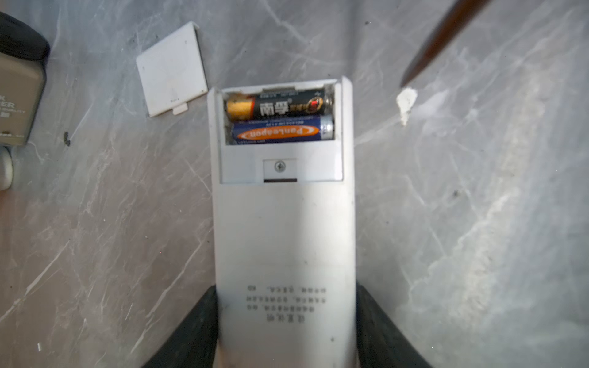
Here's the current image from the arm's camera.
Operator: Tapping the flat white lid on its left side as the camera sees it: will that move the flat white lid away from the long white plastic remote control?
a: yes
b: no
Robot: b
Operator: For which would a laser rangefinder at the camera measure a shorter light flight time: the flat white lid or the long white plastic remote control?
a: the long white plastic remote control
b: the flat white lid
Robot: a
Operator: If the flat white lid switched sides relative to the gripper, would it end up on the camera's right?
a: yes
b: no
Robot: a
